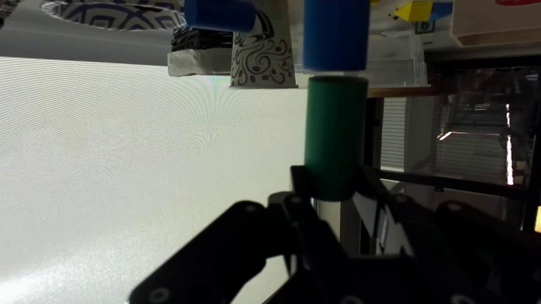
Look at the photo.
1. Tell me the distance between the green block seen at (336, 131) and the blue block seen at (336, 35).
Approximately 41mm
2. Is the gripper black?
Yes
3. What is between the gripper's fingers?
A green cylinder
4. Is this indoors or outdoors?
Indoors
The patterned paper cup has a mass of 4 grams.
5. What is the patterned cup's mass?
The patterned cup's mass is 4 grams.
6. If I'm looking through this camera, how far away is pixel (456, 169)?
Approximately 1305mm
